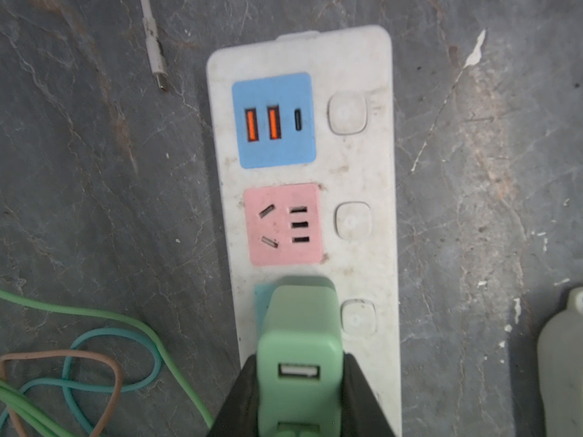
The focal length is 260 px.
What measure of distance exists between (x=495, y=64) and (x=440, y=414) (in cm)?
17.9

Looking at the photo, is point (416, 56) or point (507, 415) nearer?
point (416, 56)

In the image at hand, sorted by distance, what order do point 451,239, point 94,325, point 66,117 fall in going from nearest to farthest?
point 451,239, point 66,117, point 94,325

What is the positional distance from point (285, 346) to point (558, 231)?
0.15 meters

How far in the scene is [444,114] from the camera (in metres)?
0.13

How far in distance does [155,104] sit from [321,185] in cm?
10.7

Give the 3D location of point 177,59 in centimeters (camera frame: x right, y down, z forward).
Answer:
(-6.2, -8.0, 14.4)

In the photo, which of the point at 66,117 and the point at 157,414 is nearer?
the point at 66,117

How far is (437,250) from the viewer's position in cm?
13.8

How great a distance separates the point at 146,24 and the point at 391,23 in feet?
0.41

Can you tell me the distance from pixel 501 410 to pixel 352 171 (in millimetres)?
157

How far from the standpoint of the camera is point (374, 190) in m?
0.11

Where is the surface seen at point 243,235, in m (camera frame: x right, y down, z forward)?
(-0.022, 0.007, 0.122)

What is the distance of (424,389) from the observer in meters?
0.15

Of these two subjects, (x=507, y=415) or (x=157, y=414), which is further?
(x=157, y=414)

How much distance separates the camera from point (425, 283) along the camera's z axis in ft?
0.46

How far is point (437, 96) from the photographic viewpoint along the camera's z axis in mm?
126

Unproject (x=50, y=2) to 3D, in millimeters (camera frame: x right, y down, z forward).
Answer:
(-134, -113, 150)

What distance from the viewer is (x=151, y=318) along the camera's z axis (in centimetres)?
17.3

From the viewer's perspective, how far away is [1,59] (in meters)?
0.16

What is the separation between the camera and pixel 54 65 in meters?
0.16

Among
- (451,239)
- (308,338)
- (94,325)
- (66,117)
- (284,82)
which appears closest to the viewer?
(308,338)

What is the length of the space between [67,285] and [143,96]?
0.13m
